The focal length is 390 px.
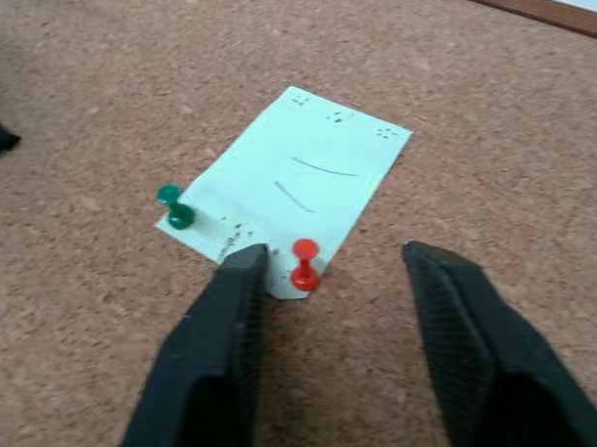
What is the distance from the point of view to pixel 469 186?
0.394 feet

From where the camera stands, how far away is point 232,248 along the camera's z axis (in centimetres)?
10.9

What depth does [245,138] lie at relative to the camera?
13.4 cm

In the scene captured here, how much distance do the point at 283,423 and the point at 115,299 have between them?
54 mm

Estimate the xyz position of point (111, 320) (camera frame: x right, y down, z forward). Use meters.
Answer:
(-0.048, 0.025, 0.098)

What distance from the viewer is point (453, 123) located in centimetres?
13.6

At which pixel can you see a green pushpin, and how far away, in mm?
(176, 209), 109 mm

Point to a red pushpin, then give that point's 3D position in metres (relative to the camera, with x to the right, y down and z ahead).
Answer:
(304, 263), at (0.002, 0.010, 0.097)

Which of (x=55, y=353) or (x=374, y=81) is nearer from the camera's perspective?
(x=55, y=353)

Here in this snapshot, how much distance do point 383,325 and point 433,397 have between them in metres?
0.019

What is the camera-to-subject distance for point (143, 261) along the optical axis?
0.352ft

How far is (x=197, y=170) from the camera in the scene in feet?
0.414

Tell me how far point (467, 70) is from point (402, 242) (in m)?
0.089

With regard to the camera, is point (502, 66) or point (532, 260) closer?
point (532, 260)

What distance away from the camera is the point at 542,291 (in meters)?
0.100

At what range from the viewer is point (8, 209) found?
119 millimetres

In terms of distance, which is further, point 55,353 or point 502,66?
point 502,66

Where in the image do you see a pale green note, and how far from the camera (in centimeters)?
[307, 173], 12.4 centimeters

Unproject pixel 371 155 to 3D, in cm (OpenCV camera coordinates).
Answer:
(2.4, -2.3, 12.8)

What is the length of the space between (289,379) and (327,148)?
0.247 feet
